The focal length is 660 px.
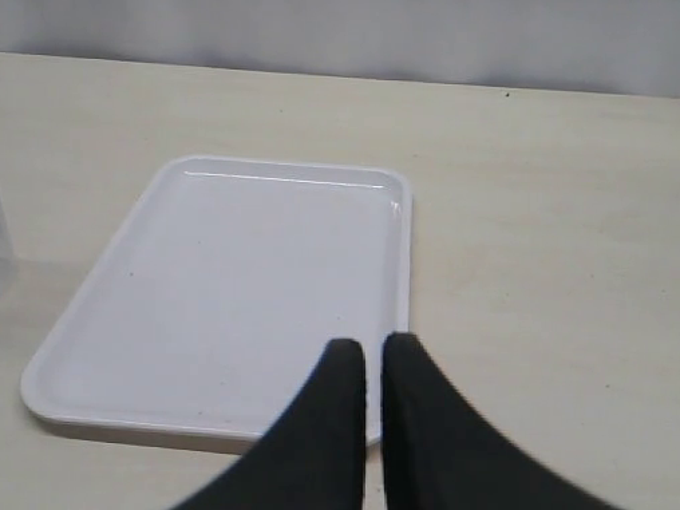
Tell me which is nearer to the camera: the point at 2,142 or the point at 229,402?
the point at 229,402

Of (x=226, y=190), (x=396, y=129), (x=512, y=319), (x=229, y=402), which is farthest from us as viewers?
(x=396, y=129)

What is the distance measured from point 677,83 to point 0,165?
2.143 ft

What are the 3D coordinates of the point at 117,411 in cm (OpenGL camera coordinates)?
(-11.3, -7.9, -34.1)

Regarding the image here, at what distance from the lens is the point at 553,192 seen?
537mm

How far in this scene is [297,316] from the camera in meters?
0.41

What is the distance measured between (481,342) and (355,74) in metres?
0.41

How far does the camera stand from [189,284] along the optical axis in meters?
0.42

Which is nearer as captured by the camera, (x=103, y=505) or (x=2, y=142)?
(x=103, y=505)

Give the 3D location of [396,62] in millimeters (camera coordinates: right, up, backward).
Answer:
(61, 207, -700)

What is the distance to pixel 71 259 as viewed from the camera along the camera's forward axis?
44.3 centimetres

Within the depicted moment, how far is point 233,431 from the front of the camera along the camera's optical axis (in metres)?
0.33

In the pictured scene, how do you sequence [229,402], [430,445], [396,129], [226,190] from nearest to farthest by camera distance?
[430,445] < [229,402] < [226,190] < [396,129]

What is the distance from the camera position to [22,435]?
334 millimetres

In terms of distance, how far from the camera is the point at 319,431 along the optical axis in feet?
0.27

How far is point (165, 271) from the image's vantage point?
43.4 cm

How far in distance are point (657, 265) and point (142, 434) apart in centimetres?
35.5

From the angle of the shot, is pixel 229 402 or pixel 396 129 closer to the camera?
pixel 229 402

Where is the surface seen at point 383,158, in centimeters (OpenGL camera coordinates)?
(3.8, 8.4, -57.0)

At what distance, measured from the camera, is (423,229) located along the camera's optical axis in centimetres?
48.6

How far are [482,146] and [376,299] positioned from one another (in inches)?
9.51

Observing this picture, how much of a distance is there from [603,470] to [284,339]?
181 millimetres

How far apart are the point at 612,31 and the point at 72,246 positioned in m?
0.55
